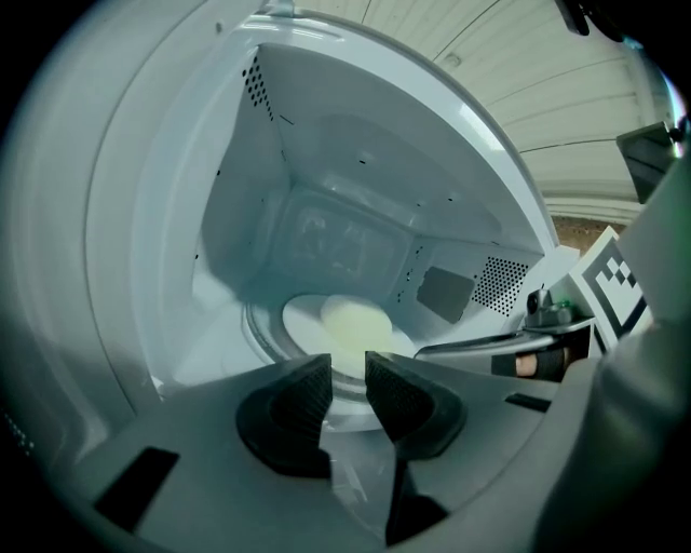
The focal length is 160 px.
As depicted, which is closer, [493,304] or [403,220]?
[493,304]

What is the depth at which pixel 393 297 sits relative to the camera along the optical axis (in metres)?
0.357

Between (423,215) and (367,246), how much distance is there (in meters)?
0.129

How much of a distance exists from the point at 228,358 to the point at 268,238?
0.707 ft

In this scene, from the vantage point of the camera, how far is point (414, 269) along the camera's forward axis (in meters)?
0.329

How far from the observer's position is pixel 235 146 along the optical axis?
0.228 feet

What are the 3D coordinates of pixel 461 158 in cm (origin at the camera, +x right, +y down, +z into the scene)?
(6.8, -6.9, 7.2)

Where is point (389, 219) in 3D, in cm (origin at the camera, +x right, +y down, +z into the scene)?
(8.4, -10.9, 30.5)

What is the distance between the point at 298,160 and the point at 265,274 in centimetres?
17.8

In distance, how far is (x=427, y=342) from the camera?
23.4 centimetres

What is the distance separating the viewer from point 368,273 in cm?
34.3

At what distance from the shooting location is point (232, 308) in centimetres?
14.2

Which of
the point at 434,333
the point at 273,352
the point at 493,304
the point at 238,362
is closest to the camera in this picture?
the point at 238,362

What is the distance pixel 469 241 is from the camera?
212 mm

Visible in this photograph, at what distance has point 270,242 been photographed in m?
0.274

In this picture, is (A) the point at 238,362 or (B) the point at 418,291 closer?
(A) the point at 238,362

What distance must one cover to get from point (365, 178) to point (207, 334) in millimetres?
226

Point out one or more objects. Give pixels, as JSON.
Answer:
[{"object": "white dish", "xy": [308, 325]}]
